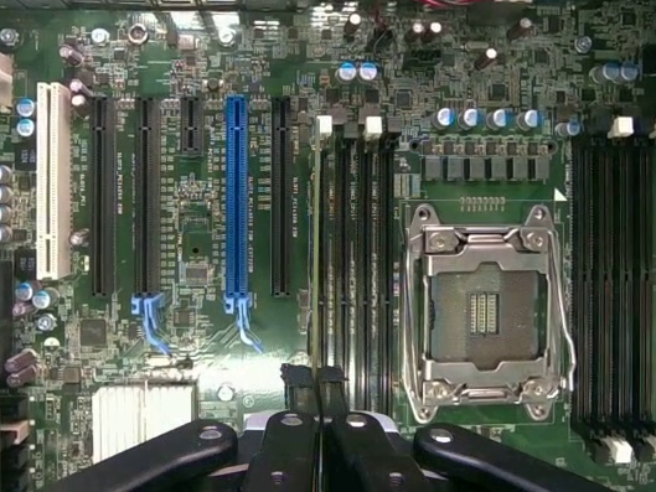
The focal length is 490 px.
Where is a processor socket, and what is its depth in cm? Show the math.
Pixel: (484, 330)
Opposite edges: (485, 226), (489, 403)
Size in the image = √((489 - 485)² + (403 - 226)²) = 177 px
Physical size ≈ 8.4 cm
Depth = focal length × physical size / size in the image = 490 × 8.4 / 177 = 23.3 cm
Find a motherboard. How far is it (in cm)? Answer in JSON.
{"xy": [360, 191], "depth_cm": 23.2}
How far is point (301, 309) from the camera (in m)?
0.23
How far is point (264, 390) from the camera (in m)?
0.23
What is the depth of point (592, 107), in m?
0.24
